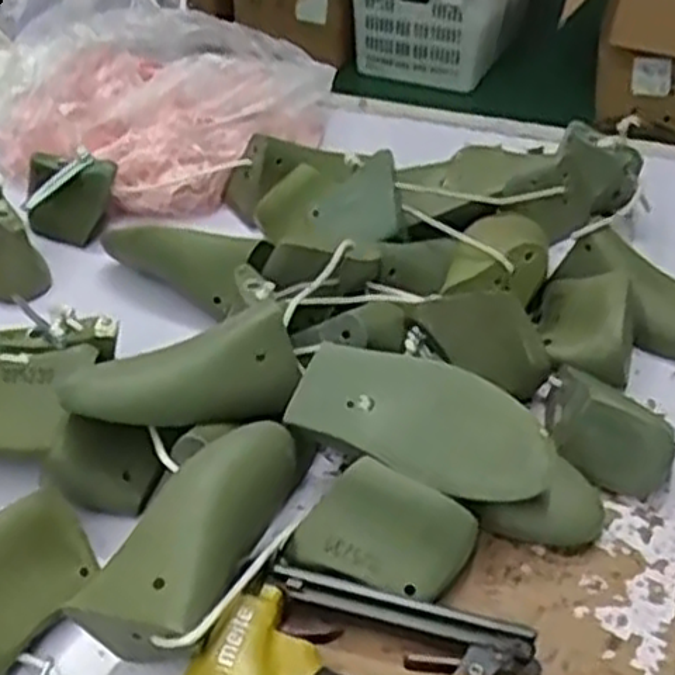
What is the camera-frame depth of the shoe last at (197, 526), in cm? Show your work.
Edges: (287, 427), (108, 648)
Real size parallel to the image plane ≈ 18.0 cm
Size in pixels = √((287 - 108)² + (648 - 427)²) = 284 px
Focal length ≈ 930 px
Depth = focal length · real size / size in pixels = 930 · 18.0 / 284 = 58.9 cm
